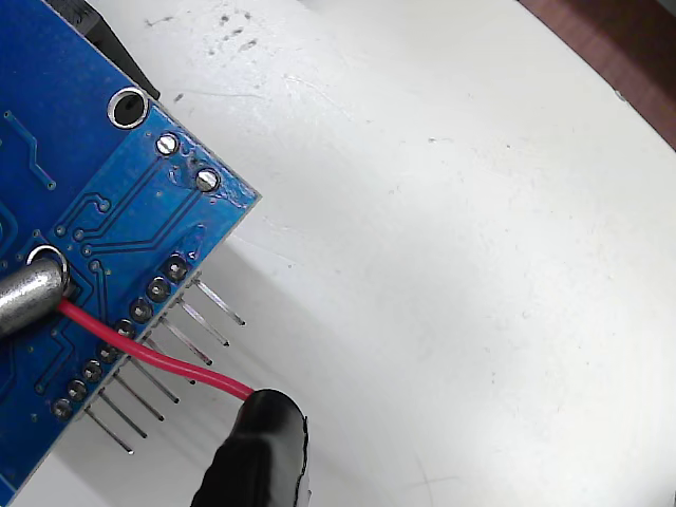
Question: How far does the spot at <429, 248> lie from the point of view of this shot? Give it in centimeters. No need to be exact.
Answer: About 16 cm.

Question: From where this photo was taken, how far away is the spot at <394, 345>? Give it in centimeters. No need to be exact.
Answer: About 16 cm.

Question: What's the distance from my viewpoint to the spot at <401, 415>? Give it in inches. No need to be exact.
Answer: About 6 in.

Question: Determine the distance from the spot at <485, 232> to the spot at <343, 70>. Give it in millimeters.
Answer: About 48 mm.

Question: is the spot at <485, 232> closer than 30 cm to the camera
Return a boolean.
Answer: True

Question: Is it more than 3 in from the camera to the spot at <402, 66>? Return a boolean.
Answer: True

